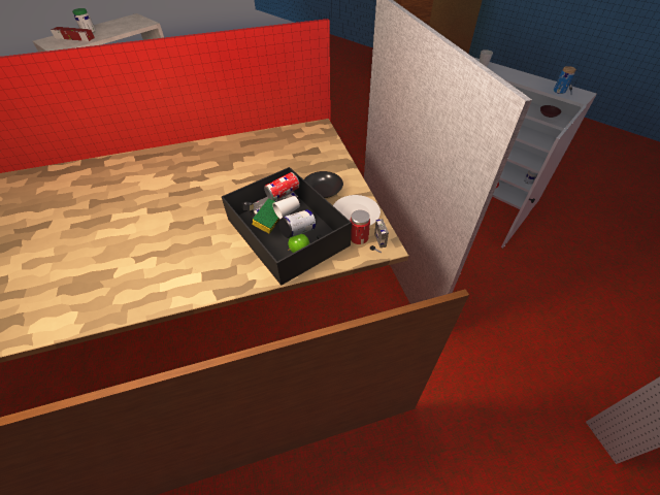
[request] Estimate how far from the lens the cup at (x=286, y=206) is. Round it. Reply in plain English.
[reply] Maybe 1.3 m.
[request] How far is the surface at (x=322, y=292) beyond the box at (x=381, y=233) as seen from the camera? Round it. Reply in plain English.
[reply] 0.8 m.
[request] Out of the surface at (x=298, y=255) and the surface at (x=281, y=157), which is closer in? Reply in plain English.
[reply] The surface at (x=298, y=255) is nearer the lens.
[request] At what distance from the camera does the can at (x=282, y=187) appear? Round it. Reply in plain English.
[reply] Roughly 1.4 m.
